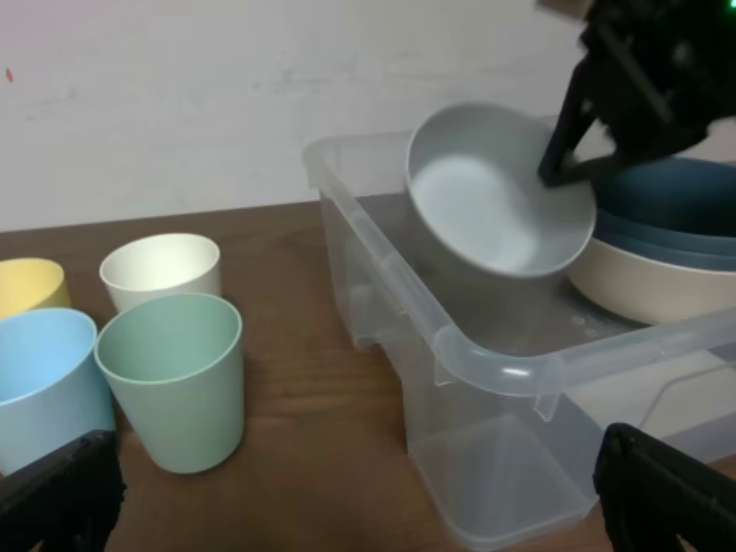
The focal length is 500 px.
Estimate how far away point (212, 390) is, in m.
0.256
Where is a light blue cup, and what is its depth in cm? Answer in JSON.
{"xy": [36, 351], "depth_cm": 29.0}
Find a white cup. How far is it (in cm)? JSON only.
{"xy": [166, 266], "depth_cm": 36.5}
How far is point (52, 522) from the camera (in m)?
0.074
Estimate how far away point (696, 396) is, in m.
0.219
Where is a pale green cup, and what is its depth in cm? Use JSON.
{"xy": [169, 344], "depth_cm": 30.8}
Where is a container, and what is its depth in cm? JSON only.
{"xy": [523, 367], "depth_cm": 16.3}
